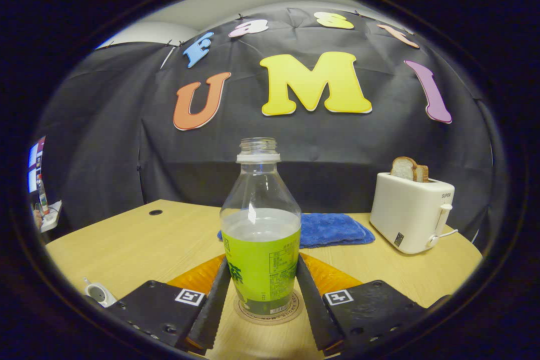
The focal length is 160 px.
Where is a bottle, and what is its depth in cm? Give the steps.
Location: (261, 209)
Endpoints: (220, 227), (300, 227)
Size in the image = 300 - 220 = 80 px
Physical size ≈ 5.5 cm
Depth = focal length · physical size / size in the image = 160 · 5.5 / 80 = 11.0 cm
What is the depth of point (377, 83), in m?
0.318
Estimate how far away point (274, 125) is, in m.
0.494
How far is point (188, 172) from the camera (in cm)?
66.1
